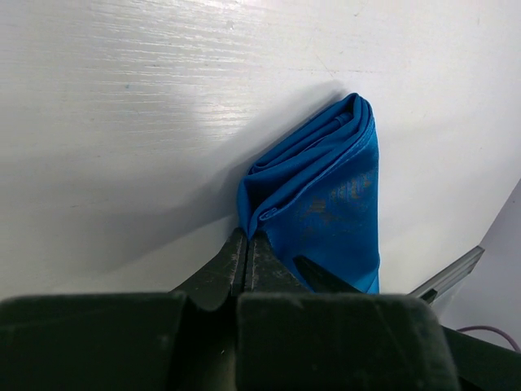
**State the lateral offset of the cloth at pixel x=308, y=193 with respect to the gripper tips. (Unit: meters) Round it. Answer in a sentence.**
Measured left/right from the fingertips, the cloth at pixel x=308, y=193 sits 0.03 m to the right.

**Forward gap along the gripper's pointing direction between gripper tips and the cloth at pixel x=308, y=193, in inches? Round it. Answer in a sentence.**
The forward offset of the cloth at pixel x=308, y=193 from the gripper's fingertips along the tool axis is 1 in.

